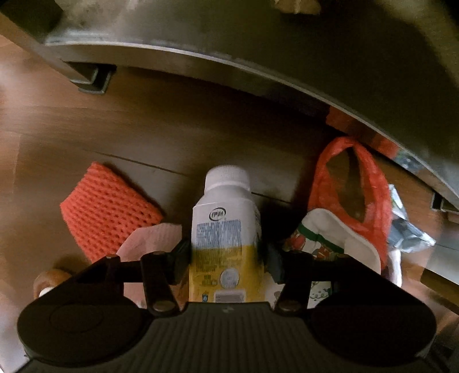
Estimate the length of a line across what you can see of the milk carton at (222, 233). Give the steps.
Physical size ≈ 4.7 cm
Edge pixels: (191, 233), (261, 233)
Size in pixels = 261 - 191 = 70 px
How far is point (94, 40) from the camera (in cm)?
8.4
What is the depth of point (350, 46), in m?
0.102
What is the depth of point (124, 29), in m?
0.085
